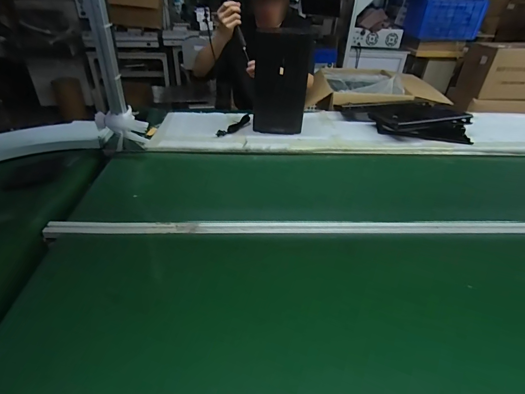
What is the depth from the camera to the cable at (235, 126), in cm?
126.1
